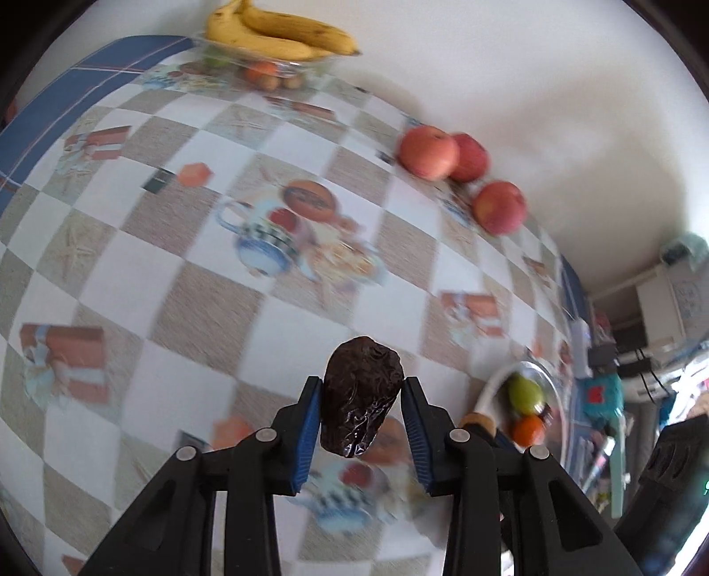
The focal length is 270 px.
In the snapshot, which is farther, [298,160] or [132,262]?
[298,160]

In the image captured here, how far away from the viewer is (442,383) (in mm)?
232

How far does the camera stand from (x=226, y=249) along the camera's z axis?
0.17 metres

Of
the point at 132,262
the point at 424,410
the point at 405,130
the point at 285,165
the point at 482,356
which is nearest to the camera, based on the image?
the point at 424,410

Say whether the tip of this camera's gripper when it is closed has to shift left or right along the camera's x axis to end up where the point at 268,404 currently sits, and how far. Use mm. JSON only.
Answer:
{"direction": "left", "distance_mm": 58}

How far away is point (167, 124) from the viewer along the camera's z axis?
16.7 cm

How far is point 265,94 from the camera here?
9.22 inches

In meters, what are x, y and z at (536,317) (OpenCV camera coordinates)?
(0.257, 0.009, 0.335)

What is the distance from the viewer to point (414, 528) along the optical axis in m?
0.18

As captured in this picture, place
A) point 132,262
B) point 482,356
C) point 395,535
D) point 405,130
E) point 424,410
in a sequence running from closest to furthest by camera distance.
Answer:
point 424,410, point 132,262, point 395,535, point 482,356, point 405,130

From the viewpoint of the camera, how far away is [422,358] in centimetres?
22.9

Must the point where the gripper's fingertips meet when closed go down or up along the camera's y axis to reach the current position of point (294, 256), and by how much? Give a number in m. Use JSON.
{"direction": "up", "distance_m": 0.076}

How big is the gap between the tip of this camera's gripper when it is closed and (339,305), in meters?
0.09

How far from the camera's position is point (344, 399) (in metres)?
0.10

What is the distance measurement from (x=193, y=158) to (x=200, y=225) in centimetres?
7.3

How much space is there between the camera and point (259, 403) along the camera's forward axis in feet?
0.52

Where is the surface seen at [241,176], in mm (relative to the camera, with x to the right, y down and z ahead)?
(-99, -114, 193)

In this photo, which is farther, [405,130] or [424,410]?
[405,130]

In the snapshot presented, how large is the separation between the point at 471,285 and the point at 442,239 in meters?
0.06

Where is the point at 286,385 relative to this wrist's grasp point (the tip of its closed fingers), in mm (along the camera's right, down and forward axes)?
(-47, 14, 40)

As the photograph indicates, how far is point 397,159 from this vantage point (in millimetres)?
300

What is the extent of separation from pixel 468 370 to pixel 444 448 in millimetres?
200

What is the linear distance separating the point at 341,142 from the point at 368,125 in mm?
82

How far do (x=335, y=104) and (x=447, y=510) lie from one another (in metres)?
0.49

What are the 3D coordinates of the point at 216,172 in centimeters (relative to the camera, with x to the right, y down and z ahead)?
(-12.0, -11.7, 18.3)

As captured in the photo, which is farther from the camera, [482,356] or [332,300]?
[482,356]
